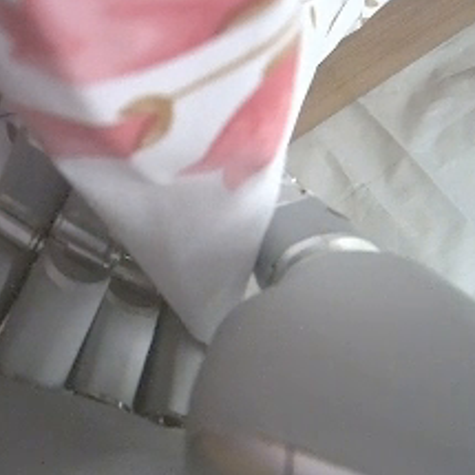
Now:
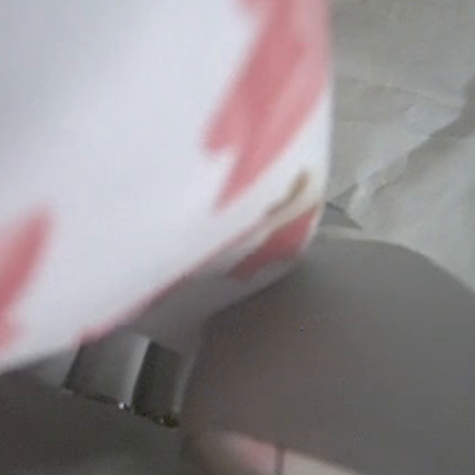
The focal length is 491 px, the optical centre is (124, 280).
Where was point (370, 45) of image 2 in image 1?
out of view
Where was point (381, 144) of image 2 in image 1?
out of view
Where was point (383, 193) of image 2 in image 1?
out of view
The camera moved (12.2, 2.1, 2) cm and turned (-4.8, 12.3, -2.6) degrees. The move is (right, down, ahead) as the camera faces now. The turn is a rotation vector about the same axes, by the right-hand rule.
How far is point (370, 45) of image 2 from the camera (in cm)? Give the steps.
In image 1: out of view, so can't triangulate
Depth ≈ 50.9 cm
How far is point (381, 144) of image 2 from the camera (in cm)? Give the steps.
In image 1: out of view, so can't triangulate
Depth ≈ 47.8 cm
